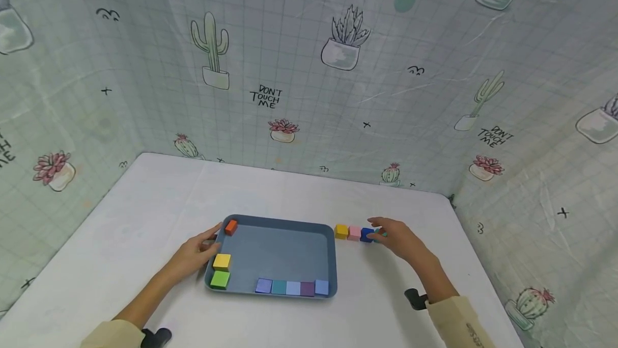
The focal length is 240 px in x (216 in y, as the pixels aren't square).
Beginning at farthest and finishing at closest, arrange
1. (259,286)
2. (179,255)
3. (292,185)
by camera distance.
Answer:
1. (292,185)
2. (259,286)
3. (179,255)

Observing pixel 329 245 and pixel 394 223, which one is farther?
pixel 329 245

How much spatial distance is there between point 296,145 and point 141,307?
1.648ft

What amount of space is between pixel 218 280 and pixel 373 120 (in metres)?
0.54

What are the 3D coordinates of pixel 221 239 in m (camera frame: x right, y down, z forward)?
(-0.203, 0.168, 0.554)

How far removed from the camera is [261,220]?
62.0 cm

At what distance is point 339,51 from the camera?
19.19 inches

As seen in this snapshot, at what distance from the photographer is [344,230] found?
62.8cm

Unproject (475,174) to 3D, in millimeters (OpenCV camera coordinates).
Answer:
(507, 1, 731)

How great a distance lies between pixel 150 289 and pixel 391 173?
681mm

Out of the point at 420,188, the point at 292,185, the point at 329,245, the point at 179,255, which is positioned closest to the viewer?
the point at 179,255

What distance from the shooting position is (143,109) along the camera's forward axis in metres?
0.61

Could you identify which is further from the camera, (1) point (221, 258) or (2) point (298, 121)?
(2) point (298, 121)

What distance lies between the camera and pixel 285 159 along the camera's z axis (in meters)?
0.73

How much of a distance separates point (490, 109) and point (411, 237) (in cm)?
43.9

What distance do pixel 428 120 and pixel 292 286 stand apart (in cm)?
55.2

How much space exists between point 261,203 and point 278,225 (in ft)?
0.27

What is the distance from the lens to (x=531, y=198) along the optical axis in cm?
58.9

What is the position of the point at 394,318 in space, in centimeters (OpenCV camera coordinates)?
(17.9, 33.6, 50.6)

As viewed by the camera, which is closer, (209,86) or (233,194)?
(209,86)

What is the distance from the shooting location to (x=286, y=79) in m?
0.53

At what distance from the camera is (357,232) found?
0.64 meters

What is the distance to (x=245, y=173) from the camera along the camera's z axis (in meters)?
0.74
